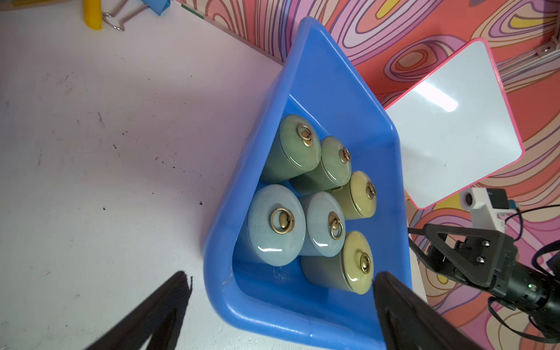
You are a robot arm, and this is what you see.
the blue basket at <298, 316> lateral displacement relative to the gripper (m; positive means right): +0.014
vertical aim offset for the blue basket at <298, 316>, gripper frame (m; count up as positive): -0.080
camera-to-blue basket at <298, 316> distance (m): 0.157
